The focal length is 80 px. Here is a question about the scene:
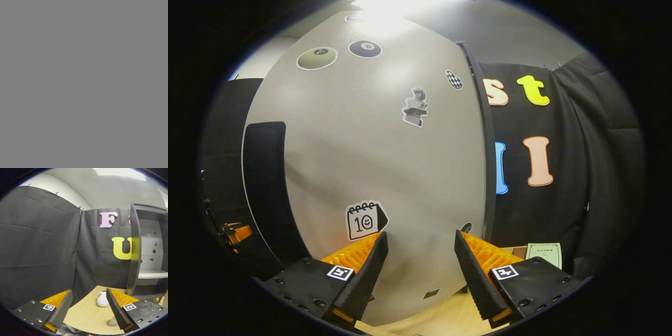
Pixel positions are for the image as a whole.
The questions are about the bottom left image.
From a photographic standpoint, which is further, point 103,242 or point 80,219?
point 80,219

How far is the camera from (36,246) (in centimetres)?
71.2

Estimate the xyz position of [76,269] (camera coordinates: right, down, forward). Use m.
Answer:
(-0.130, 0.341, 1.257)

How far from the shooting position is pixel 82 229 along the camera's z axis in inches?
51.50

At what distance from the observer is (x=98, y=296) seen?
1.906 ft

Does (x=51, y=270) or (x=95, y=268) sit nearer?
(x=51, y=270)

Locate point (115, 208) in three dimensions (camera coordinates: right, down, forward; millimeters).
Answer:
(560, -903, 1064)

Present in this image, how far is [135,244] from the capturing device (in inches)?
20.33

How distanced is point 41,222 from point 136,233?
98.6 cm

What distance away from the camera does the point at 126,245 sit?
3.025ft

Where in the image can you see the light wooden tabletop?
(87, 317)

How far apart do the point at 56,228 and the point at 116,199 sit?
2.547m

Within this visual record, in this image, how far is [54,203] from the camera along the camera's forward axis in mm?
829

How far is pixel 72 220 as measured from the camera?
1211 mm

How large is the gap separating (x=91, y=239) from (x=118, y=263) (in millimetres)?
611

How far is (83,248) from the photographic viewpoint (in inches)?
48.83

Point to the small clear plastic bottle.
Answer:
(113, 320)

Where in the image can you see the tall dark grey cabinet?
[154, 254]

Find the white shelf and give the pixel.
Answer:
(155, 274)

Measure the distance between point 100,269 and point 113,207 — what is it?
4.144ft

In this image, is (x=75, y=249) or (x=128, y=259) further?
(x=75, y=249)
